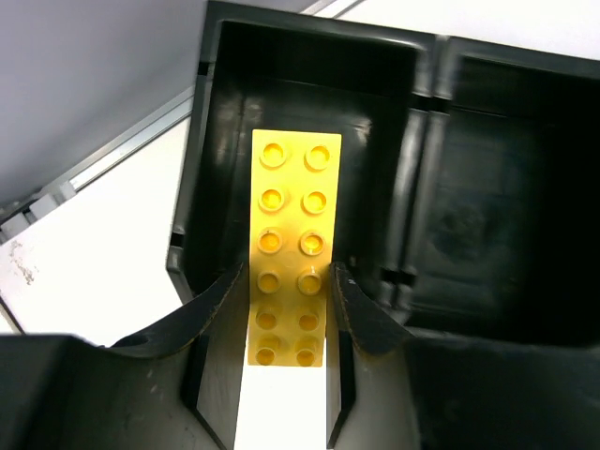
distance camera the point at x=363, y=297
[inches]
about 4.2 inches

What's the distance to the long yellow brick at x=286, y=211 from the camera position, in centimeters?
about 13.1 centimeters

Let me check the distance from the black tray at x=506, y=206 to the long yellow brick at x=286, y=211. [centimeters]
about 19.8 centimeters

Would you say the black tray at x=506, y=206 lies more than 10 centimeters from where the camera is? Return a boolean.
true

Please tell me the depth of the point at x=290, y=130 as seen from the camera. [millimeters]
about 259 millimeters

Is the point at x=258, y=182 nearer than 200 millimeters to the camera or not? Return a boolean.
true

